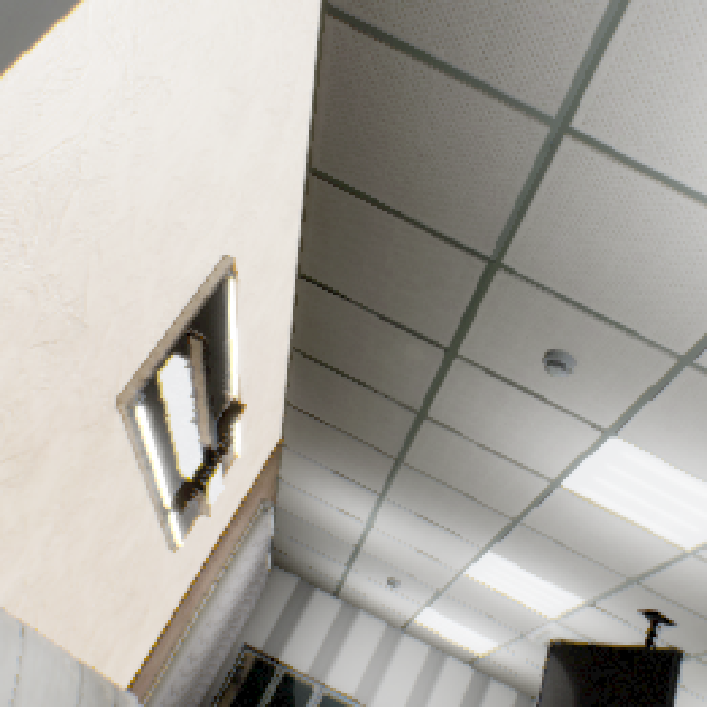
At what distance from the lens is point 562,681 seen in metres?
6.96

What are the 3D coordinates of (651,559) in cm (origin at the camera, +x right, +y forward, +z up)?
(212, 597, -144)

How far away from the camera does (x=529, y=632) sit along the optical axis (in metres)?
9.00

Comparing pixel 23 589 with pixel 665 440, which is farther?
pixel 665 440

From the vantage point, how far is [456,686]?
1179 centimetres

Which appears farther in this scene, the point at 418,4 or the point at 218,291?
the point at 218,291

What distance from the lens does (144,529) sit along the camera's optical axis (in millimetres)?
4803

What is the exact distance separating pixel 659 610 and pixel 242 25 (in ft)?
19.0

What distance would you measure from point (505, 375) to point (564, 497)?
1425 mm

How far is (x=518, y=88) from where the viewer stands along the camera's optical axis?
3027mm

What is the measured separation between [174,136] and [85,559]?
218 cm

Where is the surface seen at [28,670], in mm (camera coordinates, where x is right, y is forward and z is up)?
(-1105, 3303, -1097)

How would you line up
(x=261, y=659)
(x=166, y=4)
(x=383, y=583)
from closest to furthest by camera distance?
(x=166, y=4) → (x=383, y=583) → (x=261, y=659)

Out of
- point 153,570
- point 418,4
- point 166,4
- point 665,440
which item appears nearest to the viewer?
point 166,4

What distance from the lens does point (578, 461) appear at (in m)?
5.29

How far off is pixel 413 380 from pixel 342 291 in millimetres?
849

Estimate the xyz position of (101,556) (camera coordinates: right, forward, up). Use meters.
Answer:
(-1.13, 4.29, -0.93)

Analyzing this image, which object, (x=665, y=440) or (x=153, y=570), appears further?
(x=153, y=570)

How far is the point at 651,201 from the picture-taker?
3151 mm

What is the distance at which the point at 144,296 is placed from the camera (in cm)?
312

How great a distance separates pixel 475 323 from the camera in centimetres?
451

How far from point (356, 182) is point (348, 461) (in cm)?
369

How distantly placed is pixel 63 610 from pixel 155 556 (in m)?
1.22
